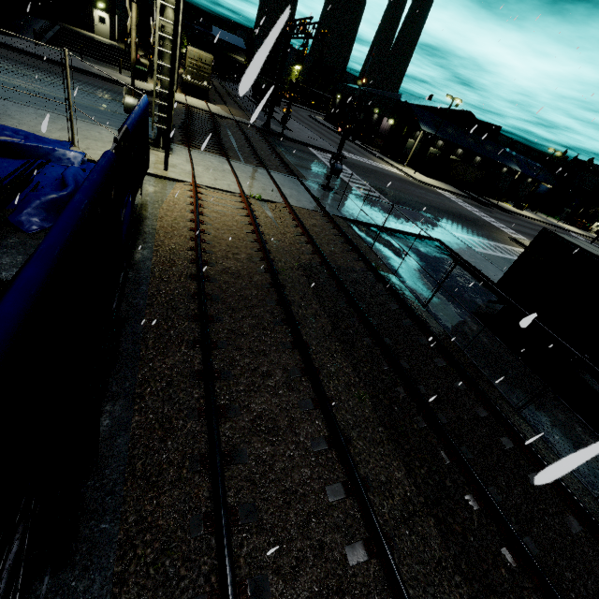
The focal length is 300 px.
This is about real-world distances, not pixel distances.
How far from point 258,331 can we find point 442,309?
26.5 feet

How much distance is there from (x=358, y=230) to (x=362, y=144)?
45.8 meters

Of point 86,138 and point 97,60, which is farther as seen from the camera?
point 97,60

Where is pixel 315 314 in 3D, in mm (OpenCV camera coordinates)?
(449, 398, 8219)

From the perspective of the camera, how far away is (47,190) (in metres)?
8.55

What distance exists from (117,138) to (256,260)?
503cm

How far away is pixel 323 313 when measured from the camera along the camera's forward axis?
8453 mm

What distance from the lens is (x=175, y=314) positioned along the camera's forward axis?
21.1ft

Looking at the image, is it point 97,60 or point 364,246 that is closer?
point 364,246

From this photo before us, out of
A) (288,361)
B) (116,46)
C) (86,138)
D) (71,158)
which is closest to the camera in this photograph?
(288,361)

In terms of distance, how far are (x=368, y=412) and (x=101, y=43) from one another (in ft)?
149

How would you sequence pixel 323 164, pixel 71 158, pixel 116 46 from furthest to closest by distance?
pixel 116 46
pixel 323 164
pixel 71 158

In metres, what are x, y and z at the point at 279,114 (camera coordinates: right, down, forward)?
(-3.21, -29.53, 47.84)

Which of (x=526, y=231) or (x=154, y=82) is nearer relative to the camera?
(x=154, y=82)

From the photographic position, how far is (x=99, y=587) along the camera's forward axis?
3.18 m

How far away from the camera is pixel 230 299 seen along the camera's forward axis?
7.42 meters

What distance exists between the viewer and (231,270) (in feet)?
27.6

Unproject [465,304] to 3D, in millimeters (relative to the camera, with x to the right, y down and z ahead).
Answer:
(7324, 227, 13203)

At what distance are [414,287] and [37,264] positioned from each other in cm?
1181

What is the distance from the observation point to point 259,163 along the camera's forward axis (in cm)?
1933

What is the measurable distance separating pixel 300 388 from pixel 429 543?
3056 millimetres

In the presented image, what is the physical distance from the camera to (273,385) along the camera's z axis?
5.79 m

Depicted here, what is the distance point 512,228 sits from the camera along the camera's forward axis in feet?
113
